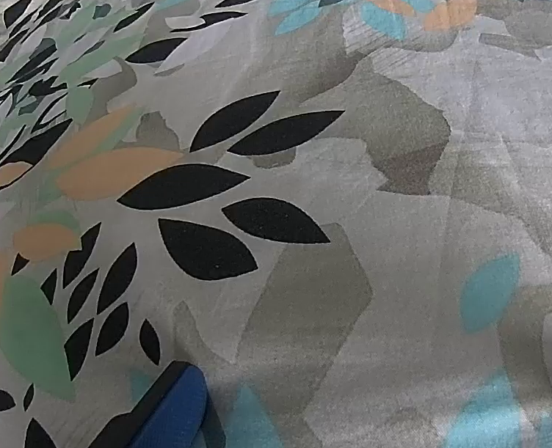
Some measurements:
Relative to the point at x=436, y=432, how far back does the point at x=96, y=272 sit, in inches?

2.1 in behind.

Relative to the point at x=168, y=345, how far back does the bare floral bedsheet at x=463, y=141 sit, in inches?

0.8 in behind.

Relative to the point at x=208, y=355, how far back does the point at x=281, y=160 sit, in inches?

1.5 in behind.

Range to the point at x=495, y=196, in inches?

It's roughly 4.9 in from the lens.

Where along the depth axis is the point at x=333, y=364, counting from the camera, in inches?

Close to 4.2 in.

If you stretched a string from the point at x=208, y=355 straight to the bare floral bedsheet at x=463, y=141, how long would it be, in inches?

About 4.1 in, straight-line.

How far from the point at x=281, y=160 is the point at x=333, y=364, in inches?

2.9 in

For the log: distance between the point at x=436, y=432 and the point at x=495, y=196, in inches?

Straight line: 2.9 in.

